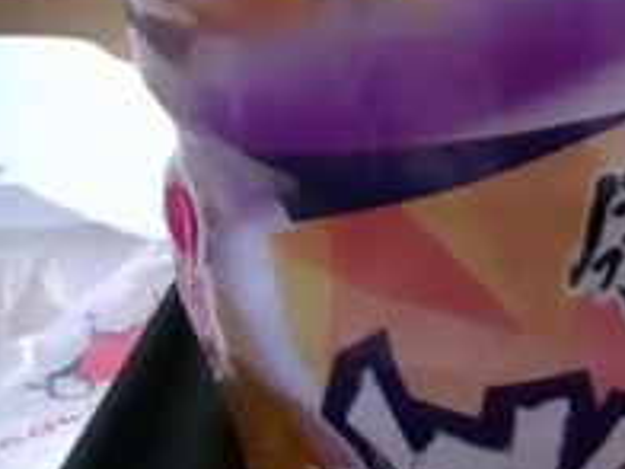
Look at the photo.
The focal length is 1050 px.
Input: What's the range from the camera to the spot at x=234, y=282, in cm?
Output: 8 cm
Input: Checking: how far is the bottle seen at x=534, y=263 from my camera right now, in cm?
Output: 7 cm
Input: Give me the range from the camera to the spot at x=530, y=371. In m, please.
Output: 0.07 m
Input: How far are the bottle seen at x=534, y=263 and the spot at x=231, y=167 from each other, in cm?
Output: 2 cm
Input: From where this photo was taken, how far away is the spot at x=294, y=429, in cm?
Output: 8 cm
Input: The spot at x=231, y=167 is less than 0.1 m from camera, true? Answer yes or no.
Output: yes
